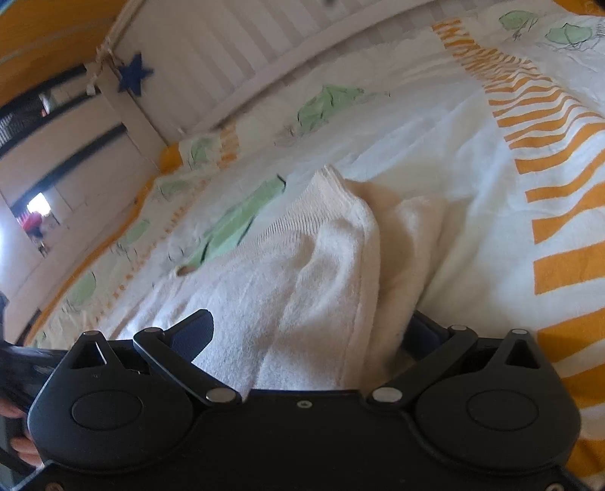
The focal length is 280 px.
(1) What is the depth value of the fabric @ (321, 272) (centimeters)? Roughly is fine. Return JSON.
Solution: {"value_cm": 15}
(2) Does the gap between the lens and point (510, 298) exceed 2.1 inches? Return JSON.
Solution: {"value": true}
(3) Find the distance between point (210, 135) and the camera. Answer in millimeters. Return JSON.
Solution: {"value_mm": 1039}
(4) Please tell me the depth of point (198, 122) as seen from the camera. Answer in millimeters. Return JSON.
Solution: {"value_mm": 1144}
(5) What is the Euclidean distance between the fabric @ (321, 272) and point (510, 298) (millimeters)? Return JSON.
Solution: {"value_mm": 97}
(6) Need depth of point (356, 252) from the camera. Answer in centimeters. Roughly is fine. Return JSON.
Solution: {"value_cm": 15}
